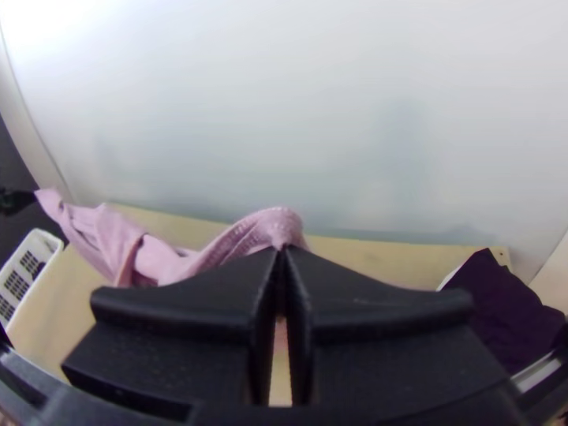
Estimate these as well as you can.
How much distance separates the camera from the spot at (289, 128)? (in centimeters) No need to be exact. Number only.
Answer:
49
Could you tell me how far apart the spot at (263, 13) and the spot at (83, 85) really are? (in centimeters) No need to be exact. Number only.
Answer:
56
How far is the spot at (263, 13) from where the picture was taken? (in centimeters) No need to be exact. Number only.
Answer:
34
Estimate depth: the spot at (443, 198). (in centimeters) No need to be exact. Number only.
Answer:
50
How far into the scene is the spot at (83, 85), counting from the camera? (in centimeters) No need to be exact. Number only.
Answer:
54
